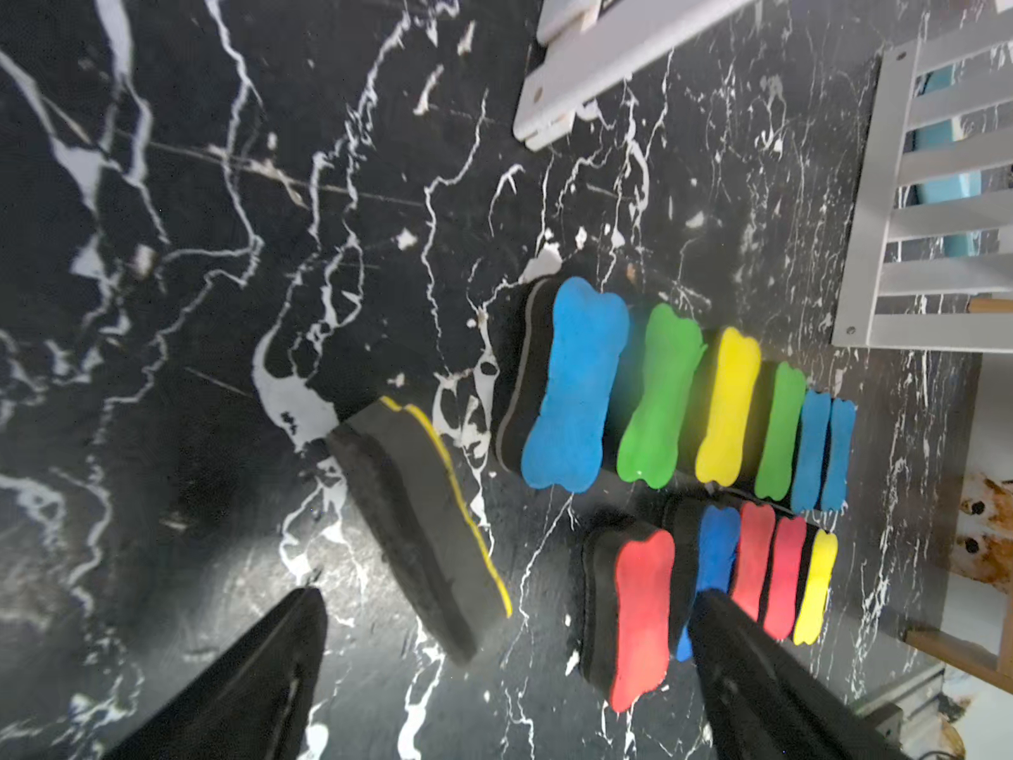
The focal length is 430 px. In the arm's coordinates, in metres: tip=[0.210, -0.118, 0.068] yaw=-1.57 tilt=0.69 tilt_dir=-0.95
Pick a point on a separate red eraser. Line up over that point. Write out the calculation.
Separate red eraser: pixel (791, 529)
Where the gripper would land: (414, 516)
Gap right in the picture: about 0.225 m
Gap up in the picture: about -0.053 m
Picture right, in the arm's axes = (cos(yaw), sin(yaw)) = (cos(-1.57), sin(-1.57)) = (0.001, -1.000)
Picture up, in the arm's axes = (-sin(yaw), cos(yaw)) = (1.000, 0.001)
Move = gap right * picture right + gap up * picture up = 0.225 * (0.001, -1.000) + (-0.053) * (1.000, 0.001) = (-0.053, -0.225) m
New position = tip + move = (0.210, -0.118) + (-0.053, -0.225) = (0.157, -0.343) m
Length of the move = sqrt((-0.053)^2 + (-0.225)^2) = 0.231 m
Lined up to begin with (within 0.02 m)? 0.231 >= 0.02, so no
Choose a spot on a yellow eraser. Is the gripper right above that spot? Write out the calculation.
Yellow eraser: pixel (720, 455)
Where the gripper would land: (414, 516)
Gap right in the picture: about 0.149 m
Gap up in the picture: about 0.001 m
Picture right, in the arm's axes = (cos(yaw), sin(yaw)) = (cos(-1.57), sin(-1.57)) = (0.001, -1.000)
Picture up, in the arm's axes = (-sin(yaw), cos(yaw)) = (1.000, 0.001)
Move = gap right * picture right + gap up * picture up = 0.149 * (0.001, -1.000) + 0.001 * (1.000, 0.001) = (0.001, -0.149) m
New position = tip + move = (0.210, -0.118) + (0.001, -0.149) = (0.211, -0.267) m
Length of the move = sqrt(0.001^2 + (-0.149)^2) = 0.149 m
Lined up (within 0.02 m)? 0.149 >= 0.02, so no
